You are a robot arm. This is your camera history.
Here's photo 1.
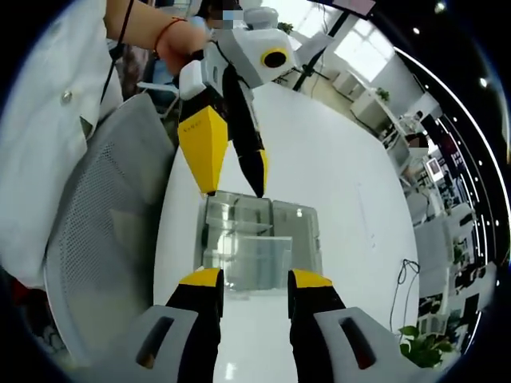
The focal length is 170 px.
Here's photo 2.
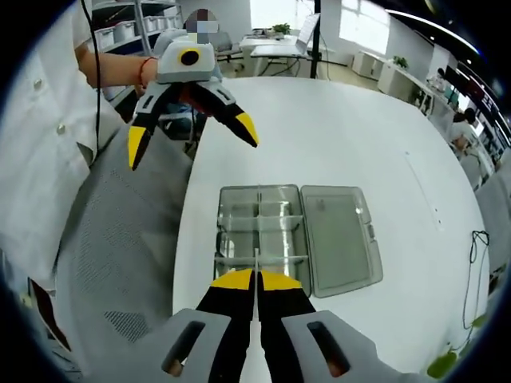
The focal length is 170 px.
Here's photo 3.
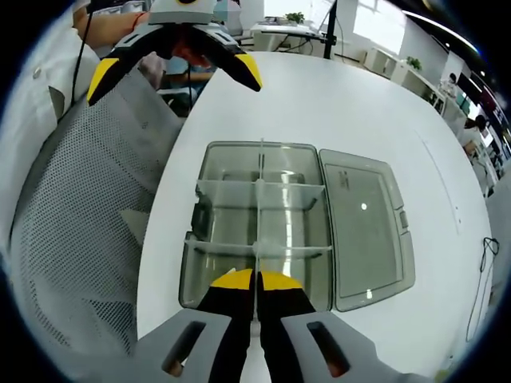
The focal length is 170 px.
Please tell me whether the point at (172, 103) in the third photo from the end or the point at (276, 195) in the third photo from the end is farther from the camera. The point at (172, 103) in the third photo from the end
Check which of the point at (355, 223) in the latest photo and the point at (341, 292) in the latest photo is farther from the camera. The point at (355, 223) in the latest photo
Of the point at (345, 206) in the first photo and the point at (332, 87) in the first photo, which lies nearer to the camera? The point at (345, 206) in the first photo
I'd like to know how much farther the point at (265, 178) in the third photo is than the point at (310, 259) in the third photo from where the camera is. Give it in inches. Roughly 1.9 in
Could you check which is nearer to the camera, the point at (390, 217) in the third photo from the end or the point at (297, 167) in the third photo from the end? The point at (297, 167) in the third photo from the end
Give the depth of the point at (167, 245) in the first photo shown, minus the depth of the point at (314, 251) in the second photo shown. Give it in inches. 1.8 in
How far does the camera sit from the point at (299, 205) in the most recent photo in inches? Roughly 6.8 in
